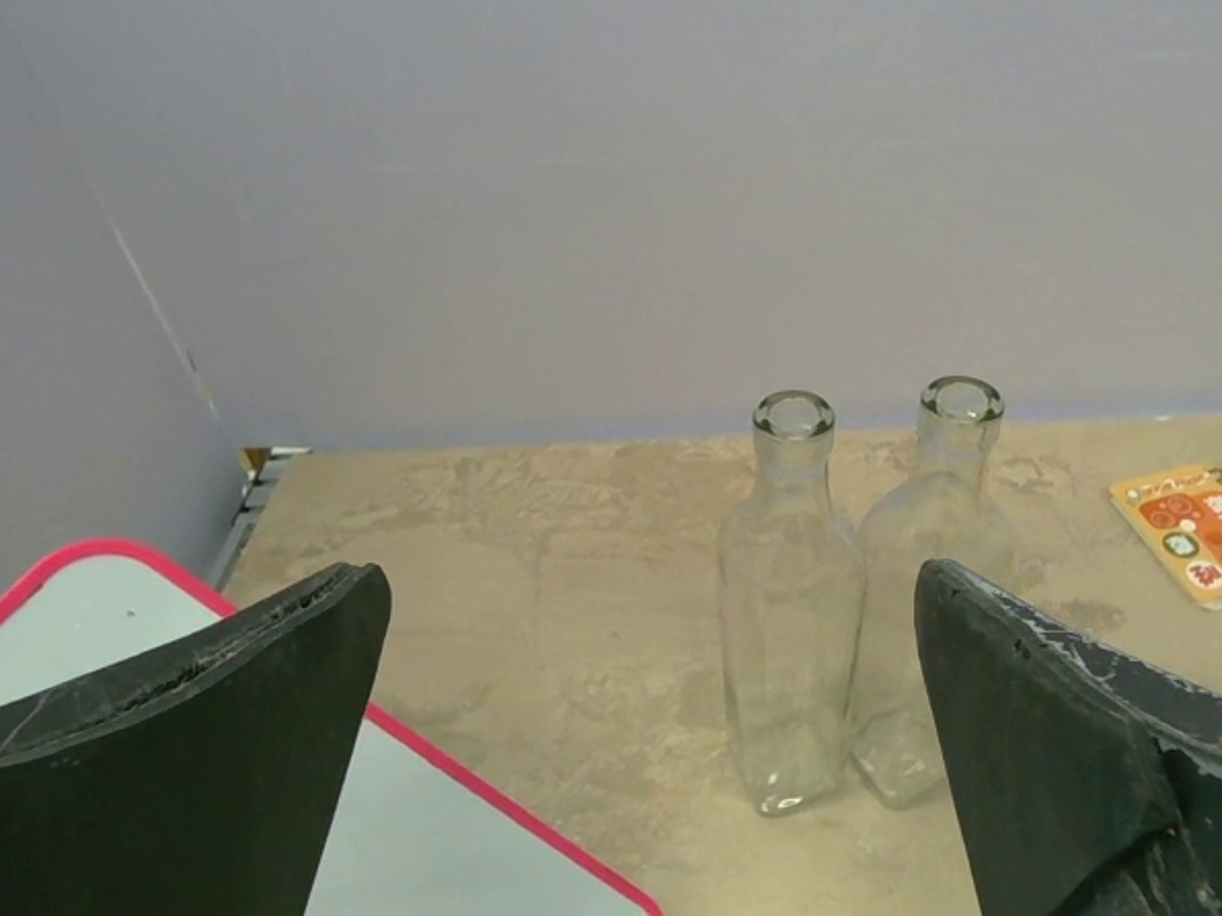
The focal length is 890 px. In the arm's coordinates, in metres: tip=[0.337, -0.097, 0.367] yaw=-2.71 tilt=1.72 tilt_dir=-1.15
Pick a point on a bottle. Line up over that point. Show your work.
Bottle: pixel (785, 545)
Where the gripper would land: below the image
Error right in the image ≈ 0.035 m
Error up in the image ≈ 0.139 m
Image right, in the arm's axes = (cos(yaw), sin(yaw)) = (cos(-2.71), sin(-2.71)) = (-0.908, -0.418)
Image up, in the arm's axes = (-sin(yaw), cos(yaw)) = (0.418, -0.908)
Move = error right × image right + error up × image up = 0.035 × (-0.908, -0.418) + 0.139 × (0.418, -0.908) = (0.026, -0.141) m
New position = tip + move = (0.337, -0.097) + (0.026, -0.141) = (0.363, -0.238) m
Distance to move = √(0.026² + (-0.141)²) = 0.143 m
Lined up to begin with (within 0.02 m)? 0.143 ≥ 0.02, so no
